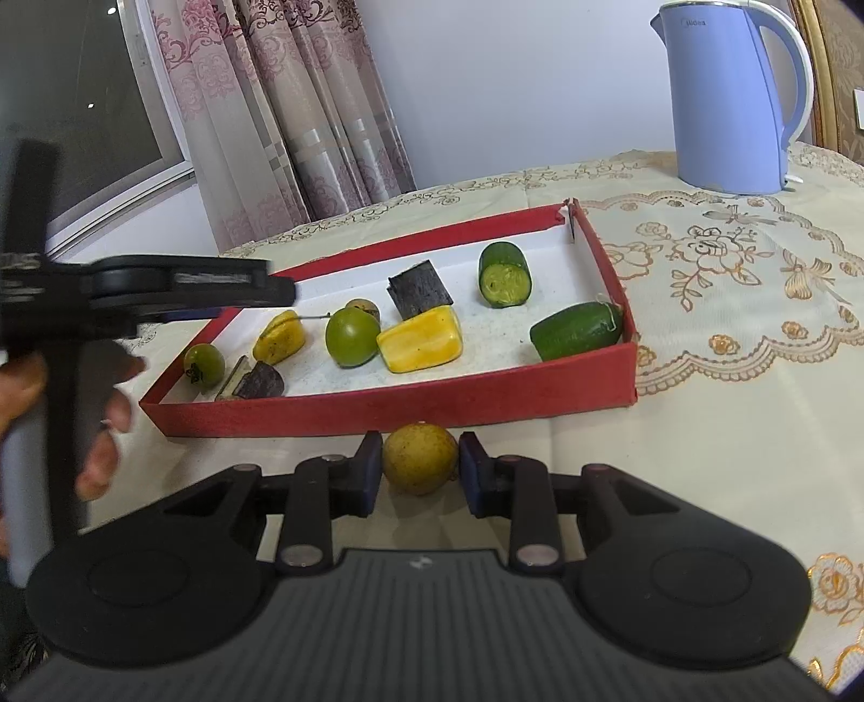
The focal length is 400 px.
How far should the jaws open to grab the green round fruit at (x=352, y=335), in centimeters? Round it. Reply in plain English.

The true width of the green round fruit at (x=352, y=335) is 3 centimeters.

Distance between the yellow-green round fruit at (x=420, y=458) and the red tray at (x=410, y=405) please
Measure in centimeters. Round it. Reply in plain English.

A straight line from the yellow-green round fruit at (x=420, y=458) to the red tray at (x=410, y=405) would be 5 centimeters long.

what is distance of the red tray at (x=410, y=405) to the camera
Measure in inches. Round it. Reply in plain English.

The estimated depth of the red tray at (x=410, y=405) from the camera is 7 inches.

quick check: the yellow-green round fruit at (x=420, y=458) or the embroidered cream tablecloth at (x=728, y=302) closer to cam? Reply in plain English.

The nearer to the camera, of the yellow-green round fruit at (x=420, y=458) and the embroidered cream tablecloth at (x=728, y=302), is the yellow-green round fruit.

